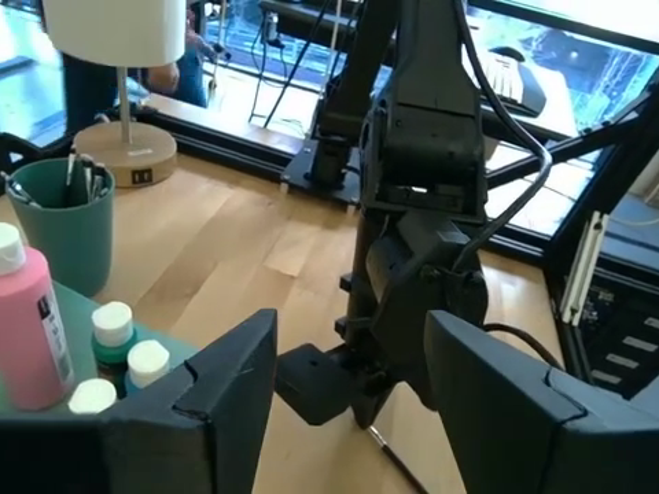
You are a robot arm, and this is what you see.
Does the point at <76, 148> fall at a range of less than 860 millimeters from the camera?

Yes.

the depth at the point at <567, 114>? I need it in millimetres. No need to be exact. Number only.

1084

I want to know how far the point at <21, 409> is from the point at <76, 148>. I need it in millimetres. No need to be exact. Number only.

377

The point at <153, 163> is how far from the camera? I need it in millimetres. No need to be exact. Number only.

606

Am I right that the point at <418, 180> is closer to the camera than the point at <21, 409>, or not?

Yes.

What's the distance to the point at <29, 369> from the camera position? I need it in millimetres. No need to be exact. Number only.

312

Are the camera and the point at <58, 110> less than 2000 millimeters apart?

No.

